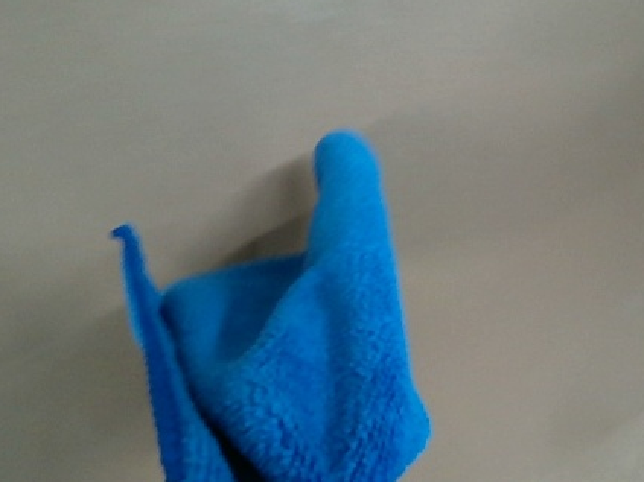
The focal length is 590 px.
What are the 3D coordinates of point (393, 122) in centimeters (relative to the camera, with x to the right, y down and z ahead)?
(5.1, -8.4, 41.4)

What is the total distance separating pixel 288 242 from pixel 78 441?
0.624ft

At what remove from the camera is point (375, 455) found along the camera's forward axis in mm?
118

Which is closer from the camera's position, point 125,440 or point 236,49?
point 236,49

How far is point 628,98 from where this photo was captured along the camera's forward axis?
45.6cm

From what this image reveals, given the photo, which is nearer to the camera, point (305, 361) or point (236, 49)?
point (305, 361)

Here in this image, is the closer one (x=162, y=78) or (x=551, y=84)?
(x=162, y=78)

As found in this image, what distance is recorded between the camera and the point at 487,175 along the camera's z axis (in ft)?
1.443

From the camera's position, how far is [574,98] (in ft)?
1.456

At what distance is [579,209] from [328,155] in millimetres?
234

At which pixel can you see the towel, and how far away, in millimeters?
[288, 420], 119 millimeters

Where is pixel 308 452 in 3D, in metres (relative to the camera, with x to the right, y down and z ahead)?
(-0.002, 0.041, 0.116)

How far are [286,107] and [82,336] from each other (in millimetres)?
197

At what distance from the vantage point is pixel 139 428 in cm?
41.6

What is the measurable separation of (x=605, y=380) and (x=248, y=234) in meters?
0.349

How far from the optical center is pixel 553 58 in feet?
1.419

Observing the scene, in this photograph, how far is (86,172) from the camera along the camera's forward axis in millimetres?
375

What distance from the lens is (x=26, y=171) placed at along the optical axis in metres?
0.367
